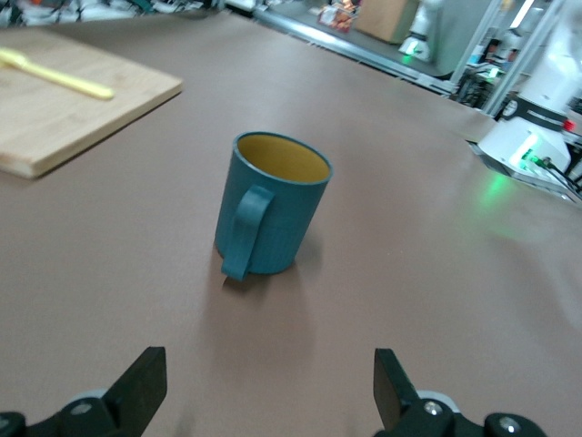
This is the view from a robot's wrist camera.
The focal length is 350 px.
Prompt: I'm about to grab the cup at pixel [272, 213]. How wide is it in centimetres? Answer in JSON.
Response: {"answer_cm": 7.3}

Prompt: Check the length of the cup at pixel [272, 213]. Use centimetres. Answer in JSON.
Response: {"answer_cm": 11.8}

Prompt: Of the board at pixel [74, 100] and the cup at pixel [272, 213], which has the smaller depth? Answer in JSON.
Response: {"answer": "cup"}

